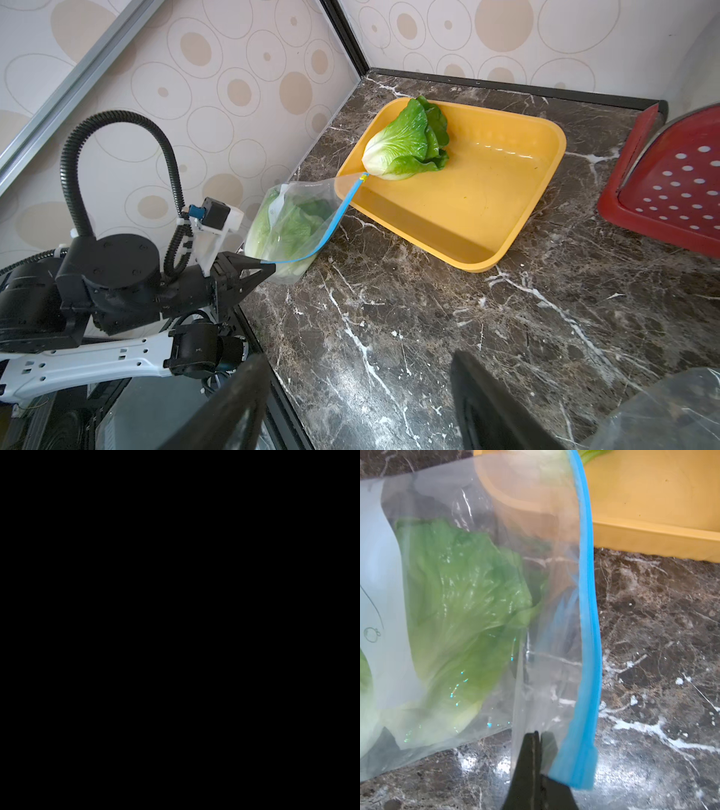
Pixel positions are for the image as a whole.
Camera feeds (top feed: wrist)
1. What's the lateral misalignment of the zipper bag at pixel (x=289, y=224) relative to the jaws (mm)? A rough figure will do. Answer in JSON. Count left as positive.
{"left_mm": 141}
2. How far does the TCP still need to travel forward to reach the level of the zipper bag at pixel (x=289, y=224) (mm)? A rough figure will do. Answer in JSON.
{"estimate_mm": 387}
